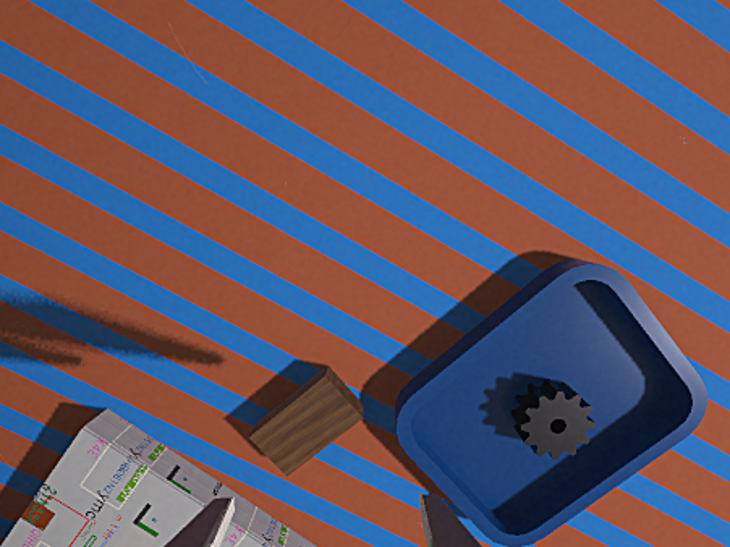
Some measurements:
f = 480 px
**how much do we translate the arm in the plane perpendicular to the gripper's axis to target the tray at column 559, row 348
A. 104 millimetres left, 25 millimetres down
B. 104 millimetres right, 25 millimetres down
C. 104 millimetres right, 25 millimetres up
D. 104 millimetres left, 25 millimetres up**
C

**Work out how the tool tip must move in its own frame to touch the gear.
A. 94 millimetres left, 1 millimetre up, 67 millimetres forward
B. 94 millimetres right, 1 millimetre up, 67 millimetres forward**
B

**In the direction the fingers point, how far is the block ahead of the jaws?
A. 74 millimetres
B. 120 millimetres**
A

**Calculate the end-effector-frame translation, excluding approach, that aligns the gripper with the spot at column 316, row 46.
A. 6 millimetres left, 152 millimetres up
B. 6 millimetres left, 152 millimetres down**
A

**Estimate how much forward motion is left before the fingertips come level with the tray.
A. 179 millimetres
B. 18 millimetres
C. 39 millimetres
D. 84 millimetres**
D

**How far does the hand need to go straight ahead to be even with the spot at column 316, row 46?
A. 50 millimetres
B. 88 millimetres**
B

